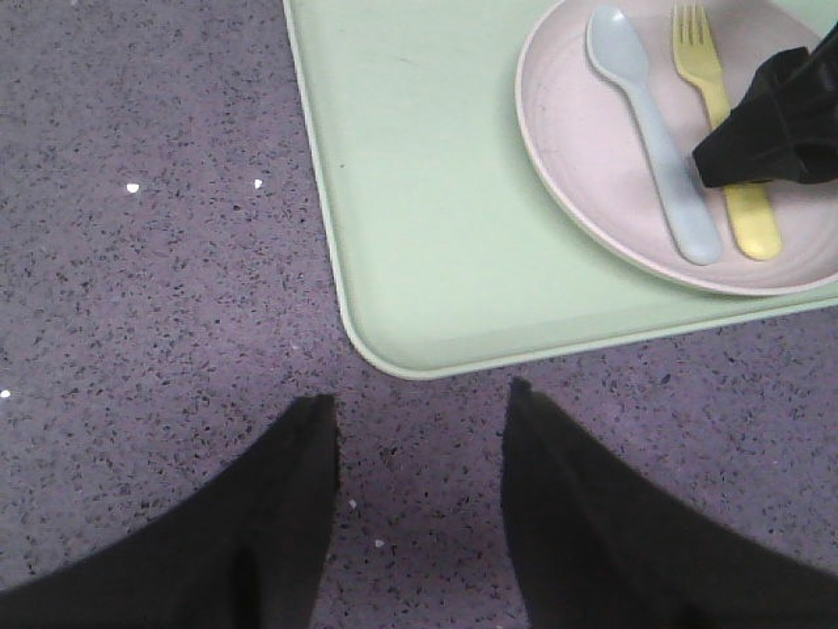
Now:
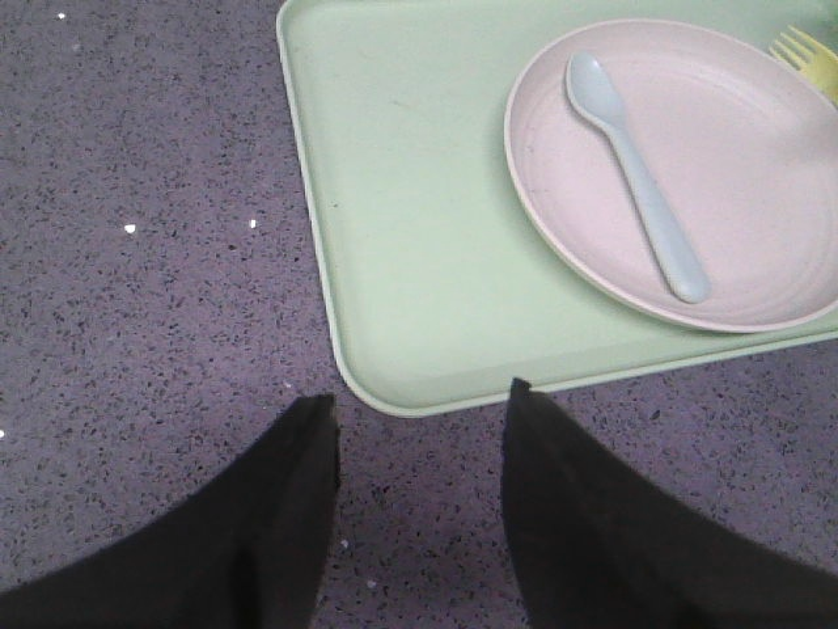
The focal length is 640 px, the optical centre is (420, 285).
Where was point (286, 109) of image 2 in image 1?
[290, 66]
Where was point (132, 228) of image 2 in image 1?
[135, 188]
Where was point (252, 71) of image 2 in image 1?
[255, 27]
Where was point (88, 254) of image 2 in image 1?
[91, 214]
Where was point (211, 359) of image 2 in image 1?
[217, 321]
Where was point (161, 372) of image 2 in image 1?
[167, 333]
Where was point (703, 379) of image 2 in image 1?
[715, 343]
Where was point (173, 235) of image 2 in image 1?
[177, 195]
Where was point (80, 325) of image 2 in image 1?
[84, 286]
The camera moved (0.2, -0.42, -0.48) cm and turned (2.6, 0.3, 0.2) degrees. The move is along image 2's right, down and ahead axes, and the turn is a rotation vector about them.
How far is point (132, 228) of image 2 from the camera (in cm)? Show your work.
Match in image 1: (135, 188)
Lens distortion: small
Without the rotation = (135, 188) rotated by (-2.6, -0.3, -0.2) degrees = (132, 218)
Parallax in y = 218 - 228 = -10 px
Pixels from centre = 218 - 285 = -67 px
Depth = (focal length · move down - pixels from centre · move ahead) / parallax = (640 · (-0.42) - (-67) · (-0.48)) / (-10) = (-268.8 - 32.16) / (-10) = -300.96 / (-10) = 30.1 cm
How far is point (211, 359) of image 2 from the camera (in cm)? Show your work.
Match in image 1: (217, 321)
Lens distortion: small
Without the rotation = (217, 321) rotated by (-2.6, -0.3, -0.2) degrees = (213, 351)
Parallax in y = 351 - 359 = -8 px, too small to triangulate
Depth ≈ 28.5 cm
